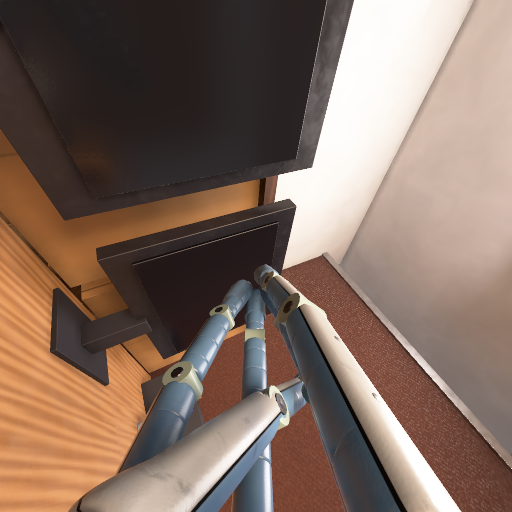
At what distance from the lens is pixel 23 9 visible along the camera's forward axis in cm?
20.4

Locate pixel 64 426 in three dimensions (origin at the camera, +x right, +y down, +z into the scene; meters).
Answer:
(-0.347, 0.309, 0.435)

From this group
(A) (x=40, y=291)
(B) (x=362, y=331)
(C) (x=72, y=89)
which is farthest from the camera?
(B) (x=362, y=331)

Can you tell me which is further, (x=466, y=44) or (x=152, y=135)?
(x=466, y=44)

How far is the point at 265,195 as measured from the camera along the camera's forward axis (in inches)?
27.25

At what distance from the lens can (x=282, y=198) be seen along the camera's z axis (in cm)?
177.9

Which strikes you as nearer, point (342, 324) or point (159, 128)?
point (159, 128)

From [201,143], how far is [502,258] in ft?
6.950

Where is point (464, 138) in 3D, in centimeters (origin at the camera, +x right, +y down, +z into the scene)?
(137.0, -77.2, 157.9)

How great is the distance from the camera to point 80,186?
0.325 meters

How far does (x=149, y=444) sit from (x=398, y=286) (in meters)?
2.752

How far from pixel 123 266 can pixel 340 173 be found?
5.914ft

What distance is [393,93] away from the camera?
5.123ft

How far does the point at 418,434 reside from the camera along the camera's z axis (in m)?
1.647

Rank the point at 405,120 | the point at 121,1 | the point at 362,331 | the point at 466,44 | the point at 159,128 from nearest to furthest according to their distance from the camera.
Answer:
1. the point at 121,1
2. the point at 159,128
3. the point at 466,44
4. the point at 405,120
5. the point at 362,331

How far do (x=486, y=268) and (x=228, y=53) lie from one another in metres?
2.187

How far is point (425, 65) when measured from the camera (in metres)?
1.521

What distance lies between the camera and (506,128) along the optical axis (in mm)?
1393

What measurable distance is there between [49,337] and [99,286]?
0.264 metres

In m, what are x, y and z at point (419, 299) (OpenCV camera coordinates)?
(1.518, 0.404, 2.232)

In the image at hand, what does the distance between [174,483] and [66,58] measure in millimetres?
347

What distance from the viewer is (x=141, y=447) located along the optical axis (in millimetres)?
77

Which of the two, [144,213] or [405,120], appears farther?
[405,120]
